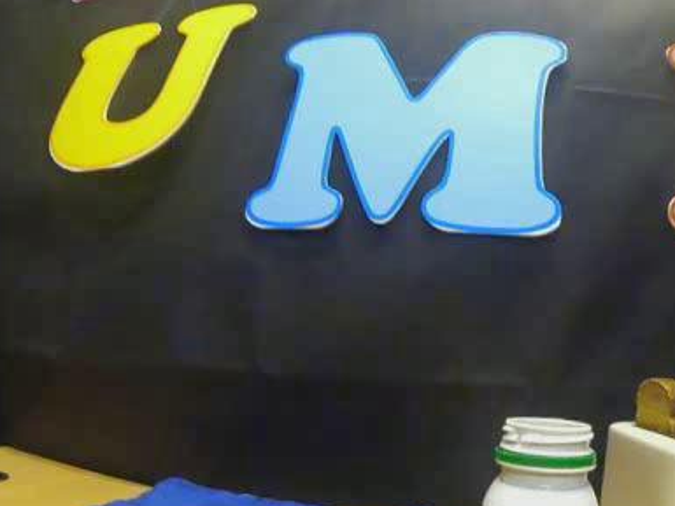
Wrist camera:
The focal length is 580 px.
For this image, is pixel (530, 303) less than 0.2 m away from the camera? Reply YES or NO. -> NO
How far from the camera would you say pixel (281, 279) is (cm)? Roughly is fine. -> It's roughly 62 cm from the lens.
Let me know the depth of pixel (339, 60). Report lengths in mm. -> Approximately 675 mm.
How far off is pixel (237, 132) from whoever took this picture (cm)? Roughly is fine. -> Close to 68 cm.
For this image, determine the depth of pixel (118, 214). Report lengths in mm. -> Somewhere near 709 mm.
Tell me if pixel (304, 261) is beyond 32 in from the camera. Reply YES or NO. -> NO
